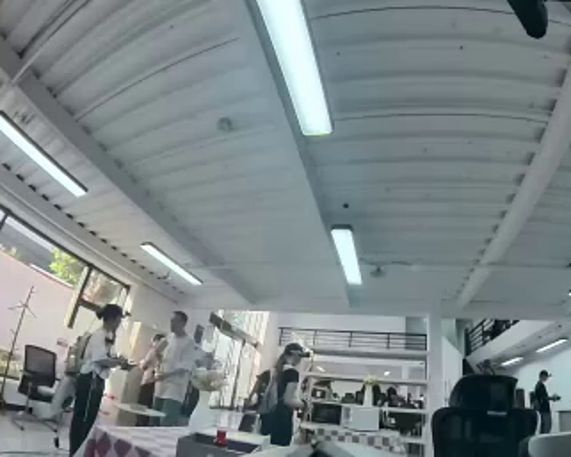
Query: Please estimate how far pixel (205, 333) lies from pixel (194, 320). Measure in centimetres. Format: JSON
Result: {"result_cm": 40}
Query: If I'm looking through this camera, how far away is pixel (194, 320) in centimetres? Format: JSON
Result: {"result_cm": 435}
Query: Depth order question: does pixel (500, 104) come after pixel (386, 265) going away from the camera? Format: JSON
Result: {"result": false}
